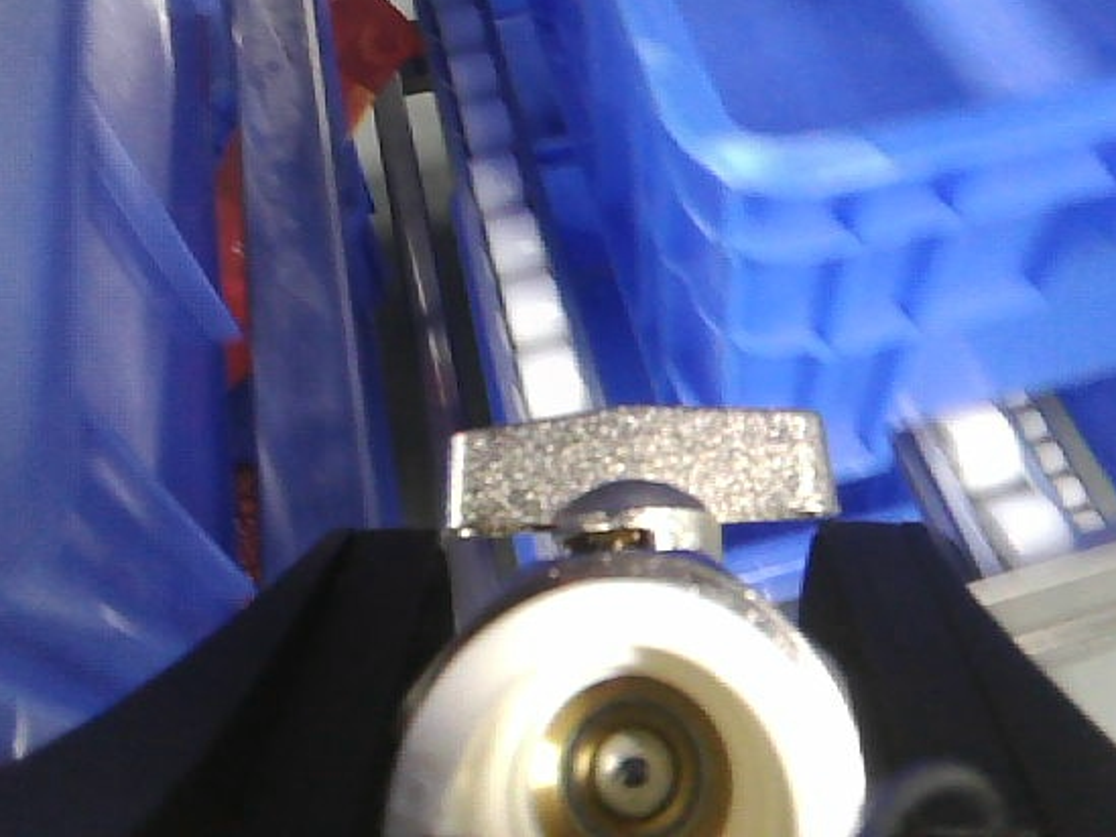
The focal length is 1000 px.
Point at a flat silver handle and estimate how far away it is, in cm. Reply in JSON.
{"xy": [629, 464], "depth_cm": 11.6}
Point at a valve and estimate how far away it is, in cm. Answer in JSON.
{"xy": [629, 736], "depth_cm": 8.5}
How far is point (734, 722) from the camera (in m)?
0.082
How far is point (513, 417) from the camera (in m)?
0.361
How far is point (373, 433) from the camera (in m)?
0.355
